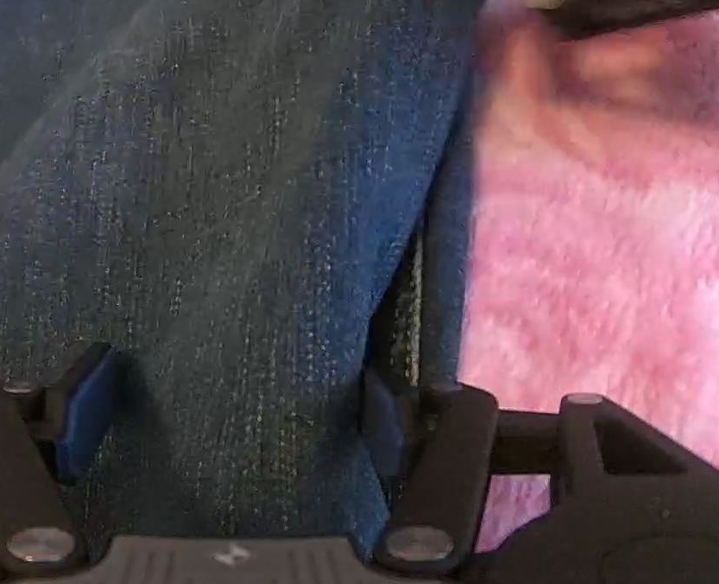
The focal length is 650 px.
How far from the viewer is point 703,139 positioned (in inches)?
6.76

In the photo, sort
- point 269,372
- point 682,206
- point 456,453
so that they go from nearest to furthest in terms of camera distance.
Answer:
point 456,453, point 269,372, point 682,206

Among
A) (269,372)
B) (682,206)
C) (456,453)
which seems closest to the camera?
(456,453)

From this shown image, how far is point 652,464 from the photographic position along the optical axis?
8.4 cm

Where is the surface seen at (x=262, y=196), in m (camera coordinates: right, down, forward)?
(-0.021, -0.020, 0.135)

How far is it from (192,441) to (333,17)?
102mm

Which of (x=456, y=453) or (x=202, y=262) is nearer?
(x=456, y=453)

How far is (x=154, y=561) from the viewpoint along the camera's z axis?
63 millimetres

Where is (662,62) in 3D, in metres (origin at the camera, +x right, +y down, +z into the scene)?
(0.101, -0.068, 0.182)

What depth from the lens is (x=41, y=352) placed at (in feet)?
0.43

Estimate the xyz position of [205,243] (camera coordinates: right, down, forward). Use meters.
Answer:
(-0.033, -0.010, 0.135)

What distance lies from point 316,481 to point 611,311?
85 mm

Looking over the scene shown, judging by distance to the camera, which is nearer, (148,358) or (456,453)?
(456,453)

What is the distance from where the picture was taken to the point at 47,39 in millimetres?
163

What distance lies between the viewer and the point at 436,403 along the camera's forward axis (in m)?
0.10

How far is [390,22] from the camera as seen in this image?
0.14 metres

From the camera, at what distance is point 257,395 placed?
11.9 centimetres

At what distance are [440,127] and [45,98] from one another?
0.356 ft

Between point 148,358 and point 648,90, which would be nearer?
point 148,358

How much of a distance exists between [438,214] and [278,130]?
0.04 meters

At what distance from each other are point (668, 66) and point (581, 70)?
0.03 meters

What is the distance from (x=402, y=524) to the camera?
2.84 inches

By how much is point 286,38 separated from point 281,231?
5.1 centimetres
